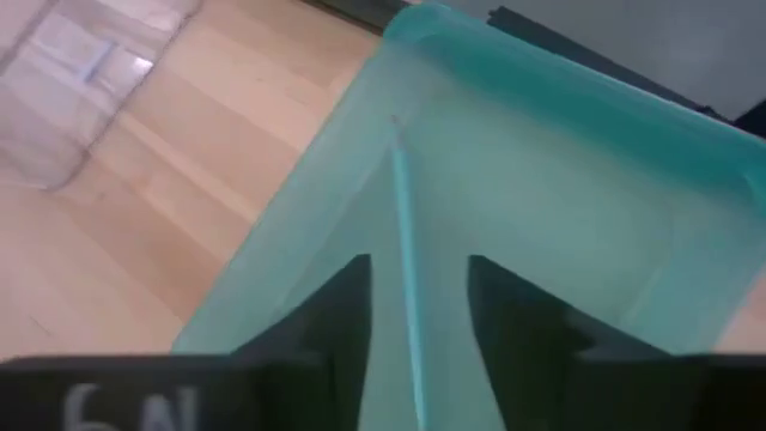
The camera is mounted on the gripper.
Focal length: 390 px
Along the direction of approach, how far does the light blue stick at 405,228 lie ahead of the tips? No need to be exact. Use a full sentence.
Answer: Projected onto the approach axis, the distance from the fingertips to the light blue stick at 405,228 comes to 12 cm.
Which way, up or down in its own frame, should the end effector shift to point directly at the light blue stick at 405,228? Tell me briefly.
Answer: Move the gripper down.
